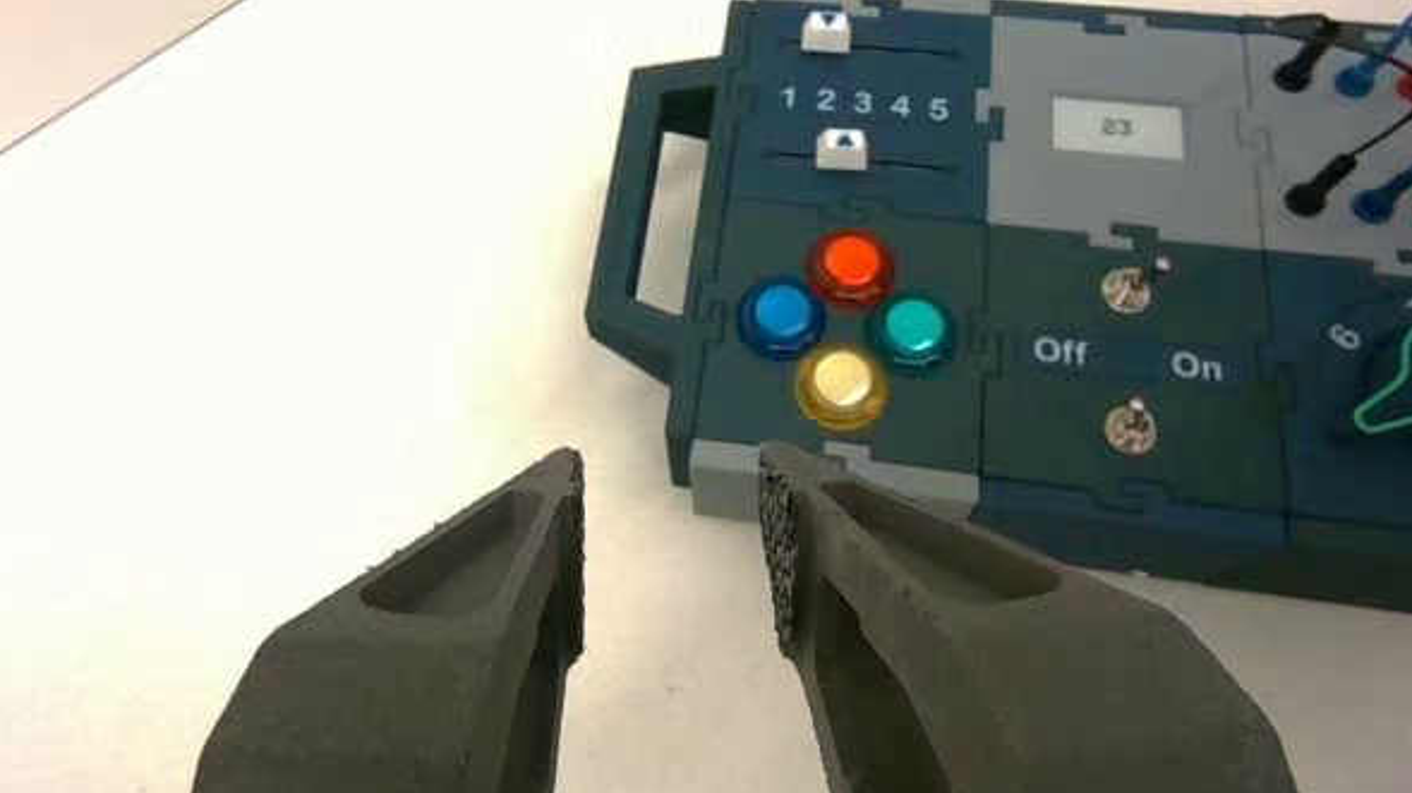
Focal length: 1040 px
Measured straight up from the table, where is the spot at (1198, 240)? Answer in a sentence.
It's 0.088 m up.

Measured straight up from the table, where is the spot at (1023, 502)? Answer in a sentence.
Its height is 0.087 m.

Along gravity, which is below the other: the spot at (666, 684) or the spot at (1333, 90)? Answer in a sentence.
The spot at (666, 684) is lower.

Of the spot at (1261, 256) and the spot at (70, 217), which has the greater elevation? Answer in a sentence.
The spot at (1261, 256) is higher.

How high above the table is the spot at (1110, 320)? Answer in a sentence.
Its height is 0.088 m.

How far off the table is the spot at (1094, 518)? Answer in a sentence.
Its height is 0.086 m.

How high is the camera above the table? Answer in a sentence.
It's 0.450 m up.

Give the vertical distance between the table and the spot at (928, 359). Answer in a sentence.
It's 0.093 m up.

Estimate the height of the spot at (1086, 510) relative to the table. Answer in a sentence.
It's 0.088 m up.

